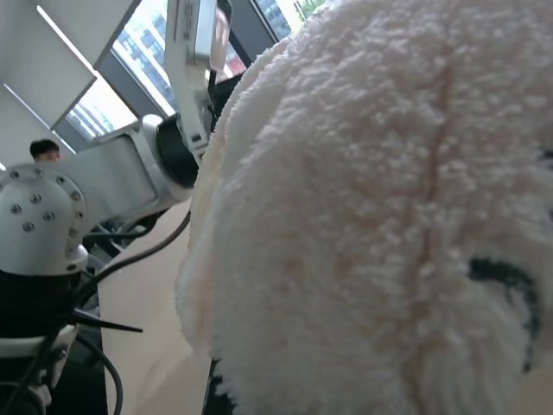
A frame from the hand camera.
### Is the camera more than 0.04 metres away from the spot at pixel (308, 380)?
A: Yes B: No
A

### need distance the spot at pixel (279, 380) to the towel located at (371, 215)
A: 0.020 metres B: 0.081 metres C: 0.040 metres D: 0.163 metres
C

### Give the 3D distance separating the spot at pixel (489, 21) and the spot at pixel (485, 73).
0.010 metres

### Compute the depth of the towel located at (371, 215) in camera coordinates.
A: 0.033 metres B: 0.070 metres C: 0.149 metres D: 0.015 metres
B

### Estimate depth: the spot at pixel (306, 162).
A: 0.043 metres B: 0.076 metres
B

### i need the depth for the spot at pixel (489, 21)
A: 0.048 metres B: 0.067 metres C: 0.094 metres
B

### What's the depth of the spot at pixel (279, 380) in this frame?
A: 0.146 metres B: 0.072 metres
B

